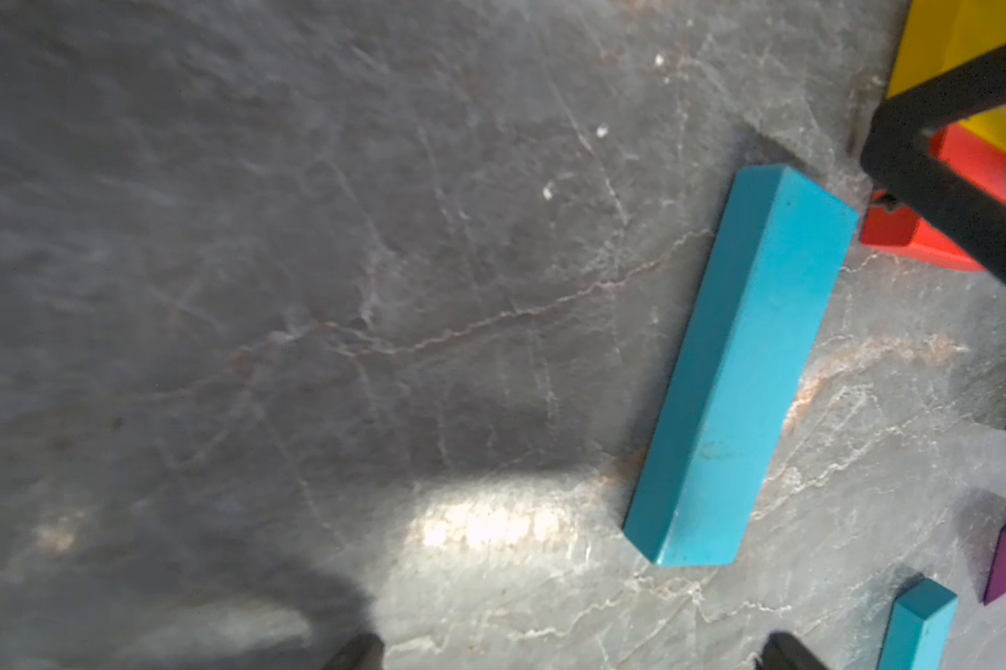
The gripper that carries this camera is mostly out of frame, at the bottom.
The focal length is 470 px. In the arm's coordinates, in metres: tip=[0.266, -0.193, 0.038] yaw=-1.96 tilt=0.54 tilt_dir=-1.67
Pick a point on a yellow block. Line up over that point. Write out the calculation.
Yellow block: at (968, 19)
Going straight down, the gripper lands at: (515, 588)
Offset right in the image ≈ 0.114 m
Offset up in the image ≈ 0.121 m
Image right, in the arm's axes = (cos(yaw), sin(yaw)) = (cos(-1.96), sin(-1.96)) = (-0.379, -0.925)
Image up, in the arm's axes = (-sin(yaw), cos(yaw)) = (0.925, -0.379)
Move = offset right × image right + offset up × image up = 0.114 × (-0.379, -0.925) + 0.121 × (0.925, -0.379) = (0.069, -0.151) m
New position = tip + move = (0.266, -0.193) + (0.069, -0.151) = (0.335, -0.344) m
Distance to move = √(0.069² + (-0.151)²) = 0.166 m
Lined up before moving (within 0.02 m)? 0.166 ≥ 0.02, so no
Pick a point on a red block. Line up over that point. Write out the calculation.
Red block: at (898, 234)
Going straight down, the gripper lands at: (515, 588)
Offset right in the image ≈ 0.105 m
Offset up in the image ≈ 0.076 m
Image right, in the arm's axes = (cos(yaw), sin(yaw)) = (cos(-1.96), sin(-1.96)) = (-0.379, -0.925)
Image up, in the arm's axes = (-sin(yaw), cos(yaw)) = (0.925, -0.379)
Move = offset right × image right + offset up × image up = 0.105 × (-0.379, -0.925) + 0.076 × (0.925, -0.379) = (0.031, -0.126) m
New position = tip + move = (0.266, -0.193) + (0.031, -0.126) = (0.297, -0.319) m
Distance to move = √(0.031² + (-0.126)²) = 0.130 m
Lined up before moving (within 0.02 m)? 0.130 ≥ 0.02, so no
